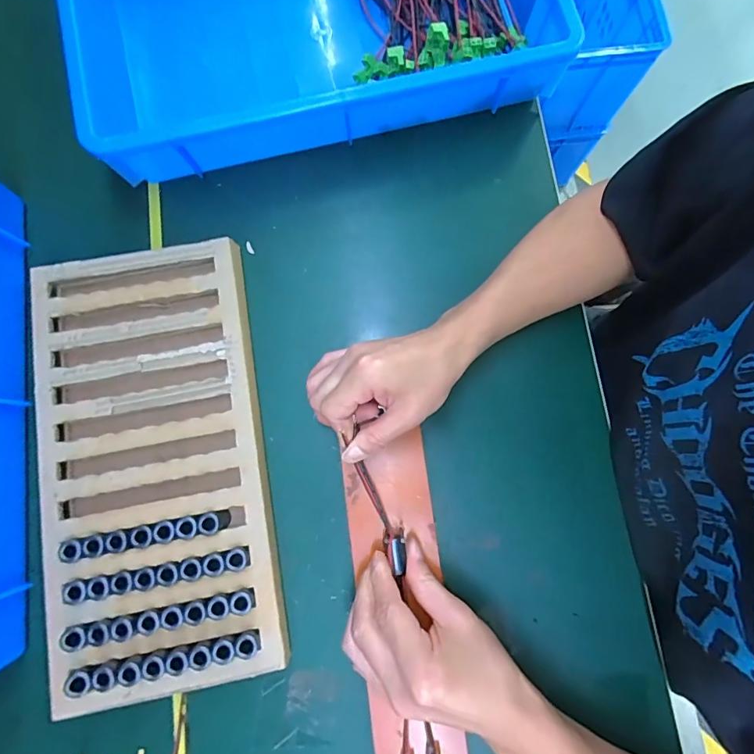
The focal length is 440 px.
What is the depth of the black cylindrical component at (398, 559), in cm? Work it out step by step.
Edge pixels: (397, 536), (400, 577)
True size: about 3.2 cm
Size in pixels = sqrt((400 - 397)^2 + (577 - 536)^2) = 41 px
Distance = focal length * true size / size in pixels = 440 * 3.2 / 41 = 34.3 cm
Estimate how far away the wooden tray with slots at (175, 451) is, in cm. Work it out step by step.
Edge pixels: (115, 256), (169, 698)
True size: about 38.3 cm
Size in pixels = sqrt((169 - 115)^2 + (698 - 256)^2) = 445 px
Distance = focal length * true size / size in pixels = 440 * 38.3 / 445 = 37.9 cm
